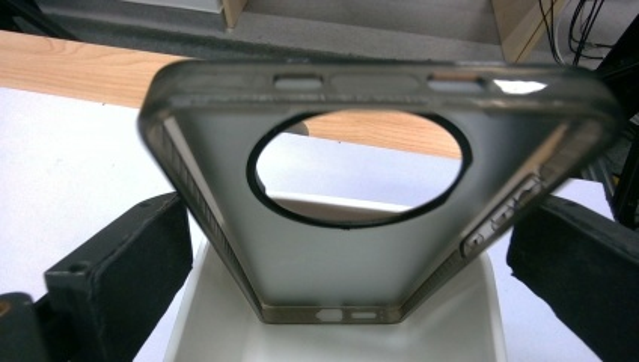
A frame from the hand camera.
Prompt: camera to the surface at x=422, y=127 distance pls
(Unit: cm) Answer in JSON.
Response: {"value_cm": 29.1}

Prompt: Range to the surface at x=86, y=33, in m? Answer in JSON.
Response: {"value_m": 1.368}

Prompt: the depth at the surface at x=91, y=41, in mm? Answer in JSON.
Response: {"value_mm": 1337}

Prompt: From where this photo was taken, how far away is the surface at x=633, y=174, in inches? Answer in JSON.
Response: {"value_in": 34.8}

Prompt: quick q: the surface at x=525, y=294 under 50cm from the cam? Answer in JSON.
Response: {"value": true}

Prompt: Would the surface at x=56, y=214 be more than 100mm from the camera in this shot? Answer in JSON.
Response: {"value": true}

